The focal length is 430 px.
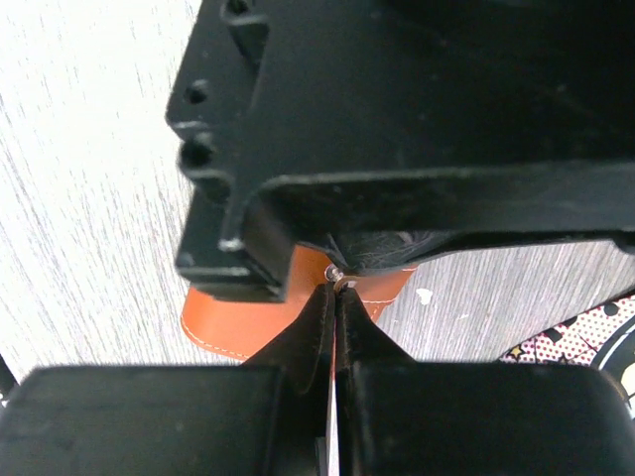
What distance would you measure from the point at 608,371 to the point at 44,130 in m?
0.264

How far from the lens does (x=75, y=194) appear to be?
15.5 centimetres

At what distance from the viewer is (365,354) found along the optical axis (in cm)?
8.5

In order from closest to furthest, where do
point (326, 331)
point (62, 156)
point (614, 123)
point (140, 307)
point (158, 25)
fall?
point (614, 123) < point (326, 331) < point (158, 25) < point (62, 156) < point (140, 307)

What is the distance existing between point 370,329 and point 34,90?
0.402ft

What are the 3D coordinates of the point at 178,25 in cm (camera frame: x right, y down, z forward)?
(-4.0, -6.1, 12.6)

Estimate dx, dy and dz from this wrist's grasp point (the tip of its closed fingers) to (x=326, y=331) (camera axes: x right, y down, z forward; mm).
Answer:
(-3, 2, -48)

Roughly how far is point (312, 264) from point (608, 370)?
0.563 ft

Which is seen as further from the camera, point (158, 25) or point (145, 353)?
point (145, 353)

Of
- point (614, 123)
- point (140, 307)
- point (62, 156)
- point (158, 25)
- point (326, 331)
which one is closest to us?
point (614, 123)

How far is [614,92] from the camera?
3.0 centimetres

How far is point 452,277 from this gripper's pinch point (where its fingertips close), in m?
0.070

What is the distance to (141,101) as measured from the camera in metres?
0.138

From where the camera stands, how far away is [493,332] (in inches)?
8.52

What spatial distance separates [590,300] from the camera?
208 mm

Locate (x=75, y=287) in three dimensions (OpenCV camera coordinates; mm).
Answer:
(-97, 20, 178)

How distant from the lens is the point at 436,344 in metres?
0.217

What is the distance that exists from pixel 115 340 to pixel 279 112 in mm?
189

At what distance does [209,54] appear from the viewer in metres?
0.055

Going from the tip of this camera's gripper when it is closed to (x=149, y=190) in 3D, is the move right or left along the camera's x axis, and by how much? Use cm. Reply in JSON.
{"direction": "left", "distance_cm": 6.5}

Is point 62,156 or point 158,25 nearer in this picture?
point 158,25

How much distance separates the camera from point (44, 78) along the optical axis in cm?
13.2

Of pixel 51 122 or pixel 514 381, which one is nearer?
pixel 514 381

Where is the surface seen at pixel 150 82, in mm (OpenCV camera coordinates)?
(-51, -48, 135)

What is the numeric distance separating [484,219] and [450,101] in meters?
0.010

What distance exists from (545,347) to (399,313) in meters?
0.083

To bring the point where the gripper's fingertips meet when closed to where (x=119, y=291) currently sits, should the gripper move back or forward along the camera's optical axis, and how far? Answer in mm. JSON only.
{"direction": "forward", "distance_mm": 32}
